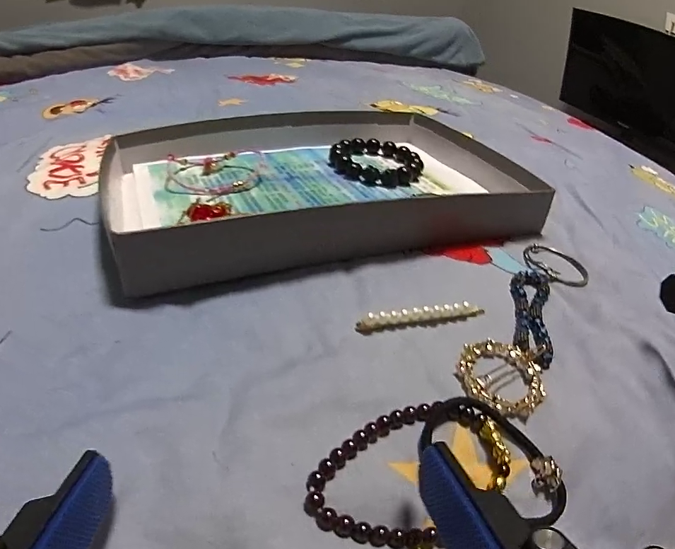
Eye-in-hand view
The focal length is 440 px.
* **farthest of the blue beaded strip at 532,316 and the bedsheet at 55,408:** the blue beaded strip
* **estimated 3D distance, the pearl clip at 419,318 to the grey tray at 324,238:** 0.063 metres
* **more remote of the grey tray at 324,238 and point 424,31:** point 424,31
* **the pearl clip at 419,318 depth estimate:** 0.198 metres
